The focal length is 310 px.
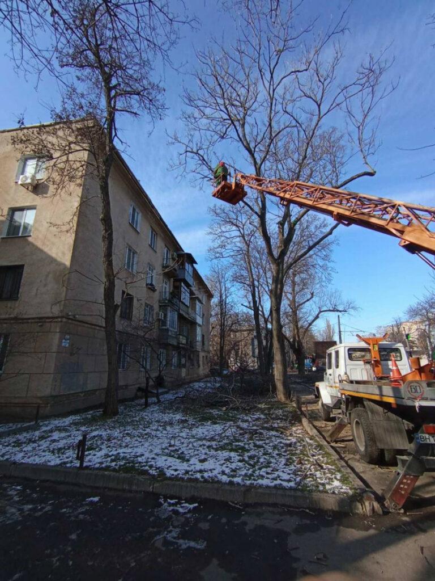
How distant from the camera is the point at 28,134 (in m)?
13.0

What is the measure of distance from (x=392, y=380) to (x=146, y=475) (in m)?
4.99

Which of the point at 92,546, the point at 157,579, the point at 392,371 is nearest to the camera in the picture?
the point at 157,579

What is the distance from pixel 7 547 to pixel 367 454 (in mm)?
5376

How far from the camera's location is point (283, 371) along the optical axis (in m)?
13.8

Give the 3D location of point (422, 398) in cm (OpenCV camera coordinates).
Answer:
(293, 154, 445)

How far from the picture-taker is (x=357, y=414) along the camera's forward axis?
6113 mm

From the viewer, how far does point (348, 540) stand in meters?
3.38

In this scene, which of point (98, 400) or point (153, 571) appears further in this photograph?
point (98, 400)

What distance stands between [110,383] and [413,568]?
8981mm

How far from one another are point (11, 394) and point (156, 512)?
9.56 m

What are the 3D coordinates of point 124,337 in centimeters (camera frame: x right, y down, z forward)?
(-484, 247, 1623)

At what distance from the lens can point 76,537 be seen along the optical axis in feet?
11.5

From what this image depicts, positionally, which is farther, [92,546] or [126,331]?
[126,331]

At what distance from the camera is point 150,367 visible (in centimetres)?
1914

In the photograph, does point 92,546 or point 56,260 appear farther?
point 56,260

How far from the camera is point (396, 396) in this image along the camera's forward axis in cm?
483

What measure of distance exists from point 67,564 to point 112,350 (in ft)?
24.9

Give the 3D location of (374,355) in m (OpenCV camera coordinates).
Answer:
(4.11, 1.70, 8.12)

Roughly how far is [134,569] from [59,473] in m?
3.14

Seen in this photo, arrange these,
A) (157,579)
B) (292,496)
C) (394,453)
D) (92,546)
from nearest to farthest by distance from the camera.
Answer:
(157,579)
(92,546)
(292,496)
(394,453)

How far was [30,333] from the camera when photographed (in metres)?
11.6

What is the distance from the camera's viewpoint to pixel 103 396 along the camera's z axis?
14164mm
